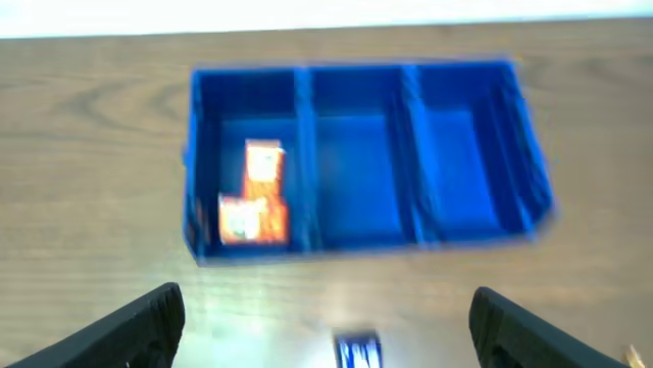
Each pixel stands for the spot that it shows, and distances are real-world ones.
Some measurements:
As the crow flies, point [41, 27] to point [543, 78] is 61 centimeters.
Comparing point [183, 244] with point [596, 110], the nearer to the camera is point [183, 244].
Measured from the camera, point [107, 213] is 33 centimeters away.
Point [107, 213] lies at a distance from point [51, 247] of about 6 centimeters.
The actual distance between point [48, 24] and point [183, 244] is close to 31 centimeters.
